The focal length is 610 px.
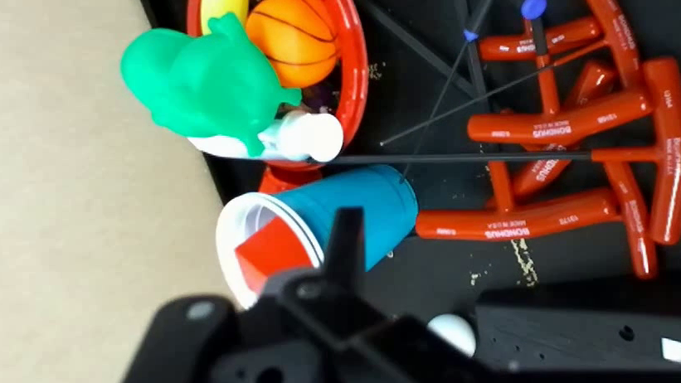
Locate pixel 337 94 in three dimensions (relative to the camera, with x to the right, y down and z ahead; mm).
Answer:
(-2, -68, 424)

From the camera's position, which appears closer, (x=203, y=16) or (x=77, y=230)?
(x=203, y=16)

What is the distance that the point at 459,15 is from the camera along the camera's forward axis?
35.5 centimetres

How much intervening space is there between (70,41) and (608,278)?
45.4 centimetres

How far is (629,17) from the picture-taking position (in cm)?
30.8

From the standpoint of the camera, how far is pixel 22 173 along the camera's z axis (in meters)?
0.520

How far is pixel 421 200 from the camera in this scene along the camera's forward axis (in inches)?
17.63

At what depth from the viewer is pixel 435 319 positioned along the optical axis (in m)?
0.451

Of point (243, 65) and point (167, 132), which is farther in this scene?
point (167, 132)

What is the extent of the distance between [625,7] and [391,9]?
15.9cm

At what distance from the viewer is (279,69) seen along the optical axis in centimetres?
37.6

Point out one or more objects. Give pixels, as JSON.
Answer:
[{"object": "blue cup", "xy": [366, 205]}]

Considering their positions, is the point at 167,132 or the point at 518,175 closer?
the point at 518,175

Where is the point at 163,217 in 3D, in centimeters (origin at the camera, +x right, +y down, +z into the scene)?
(-15.0, 2.2, 54.8)

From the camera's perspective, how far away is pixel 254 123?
368 millimetres

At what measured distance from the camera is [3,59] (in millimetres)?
511

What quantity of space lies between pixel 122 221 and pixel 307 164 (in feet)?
0.621

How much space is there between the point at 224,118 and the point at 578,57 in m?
0.204
